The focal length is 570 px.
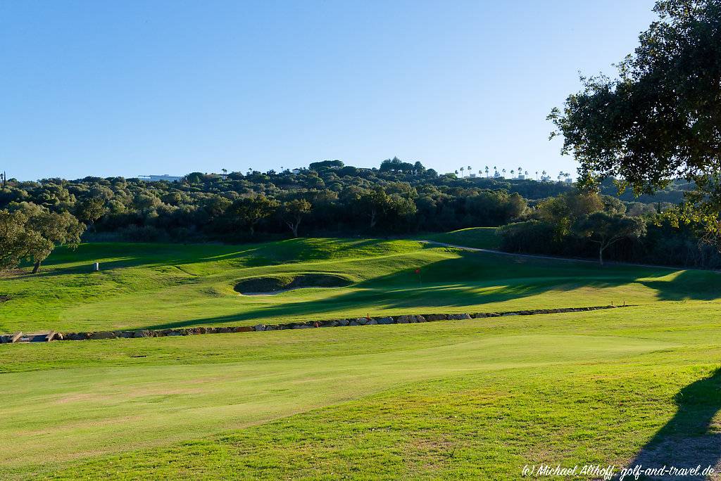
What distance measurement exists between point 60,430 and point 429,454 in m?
7.33

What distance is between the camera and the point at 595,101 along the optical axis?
13414 mm

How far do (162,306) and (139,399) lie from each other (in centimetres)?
2213

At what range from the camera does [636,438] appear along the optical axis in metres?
8.38

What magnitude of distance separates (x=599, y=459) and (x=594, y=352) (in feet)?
33.4

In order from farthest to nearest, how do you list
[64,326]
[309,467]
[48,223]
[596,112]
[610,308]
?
[48,223] → [610,308] → [64,326] → [596,112] → [309,467]

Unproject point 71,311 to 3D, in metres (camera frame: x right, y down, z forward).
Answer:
(-16.55, 4.05, 32.81)

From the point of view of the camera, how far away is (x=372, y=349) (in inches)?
871

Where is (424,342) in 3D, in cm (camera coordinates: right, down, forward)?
(260, 419, 2342)

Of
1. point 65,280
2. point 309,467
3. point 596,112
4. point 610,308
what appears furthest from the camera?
point 65,280

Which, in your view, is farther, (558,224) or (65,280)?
(558,224)

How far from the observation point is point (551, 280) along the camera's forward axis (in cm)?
4631

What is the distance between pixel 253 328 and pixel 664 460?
2187 centimetres

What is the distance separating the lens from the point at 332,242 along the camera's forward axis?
70.9 metres

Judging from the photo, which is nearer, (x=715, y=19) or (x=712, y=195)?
(x=715, y=19)

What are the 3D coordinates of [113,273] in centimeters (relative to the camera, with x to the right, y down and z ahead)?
(-2022, 267, 4681)

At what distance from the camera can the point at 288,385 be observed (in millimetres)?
14656

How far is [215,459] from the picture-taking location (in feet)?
28.3

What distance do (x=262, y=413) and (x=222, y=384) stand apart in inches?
195

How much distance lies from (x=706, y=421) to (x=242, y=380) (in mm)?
11428

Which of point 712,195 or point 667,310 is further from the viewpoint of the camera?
point 667,310

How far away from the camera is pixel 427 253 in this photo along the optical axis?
62.6 m

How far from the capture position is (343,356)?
20.7 metres
